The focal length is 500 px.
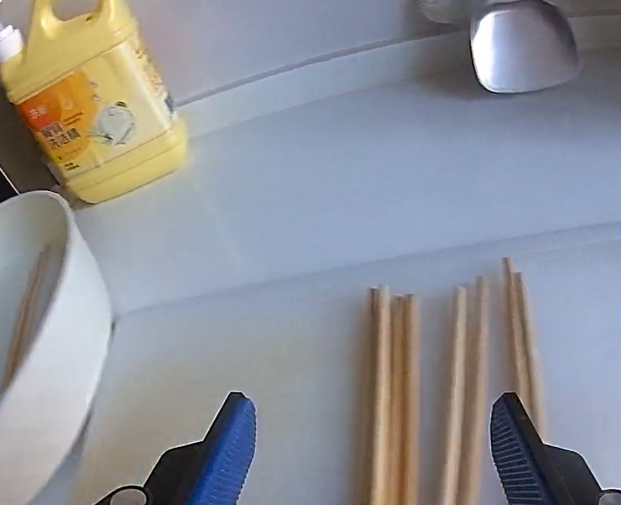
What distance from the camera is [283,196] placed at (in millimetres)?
386

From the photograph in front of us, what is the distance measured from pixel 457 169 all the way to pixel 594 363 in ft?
0.605

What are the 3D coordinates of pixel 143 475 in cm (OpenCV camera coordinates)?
(-9.4, 11.8, 24.1)

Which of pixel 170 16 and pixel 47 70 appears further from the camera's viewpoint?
pixel 170 16

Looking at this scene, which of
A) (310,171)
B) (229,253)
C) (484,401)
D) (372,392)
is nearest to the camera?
(484,401)

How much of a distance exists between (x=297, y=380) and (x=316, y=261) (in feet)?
0.305

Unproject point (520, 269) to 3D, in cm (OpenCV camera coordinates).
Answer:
(11.6, 0.8, 25.8)

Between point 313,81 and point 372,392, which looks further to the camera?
point 313,81

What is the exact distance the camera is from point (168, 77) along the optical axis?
1.577 feet

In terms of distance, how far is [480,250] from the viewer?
276 millimetres

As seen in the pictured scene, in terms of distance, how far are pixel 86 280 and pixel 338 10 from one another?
0.327m

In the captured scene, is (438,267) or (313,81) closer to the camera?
(438,267)

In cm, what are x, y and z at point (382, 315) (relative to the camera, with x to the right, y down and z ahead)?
(3.8, 3.3, 25.7)

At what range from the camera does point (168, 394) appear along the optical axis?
0.900 ft

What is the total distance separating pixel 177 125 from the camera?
1.490 ft

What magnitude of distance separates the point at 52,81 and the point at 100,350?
245 mm

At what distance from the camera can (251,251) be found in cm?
35.1

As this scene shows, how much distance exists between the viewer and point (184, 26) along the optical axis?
444 mm

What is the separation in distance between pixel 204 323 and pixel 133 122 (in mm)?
225

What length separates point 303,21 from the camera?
0.444 metres

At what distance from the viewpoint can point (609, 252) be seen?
0.246m

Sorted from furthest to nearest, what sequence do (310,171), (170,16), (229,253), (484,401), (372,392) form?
(170,16) > (310,171) > (229,253) > (372,392) > (484,401)

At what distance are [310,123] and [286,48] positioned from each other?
8.6cm
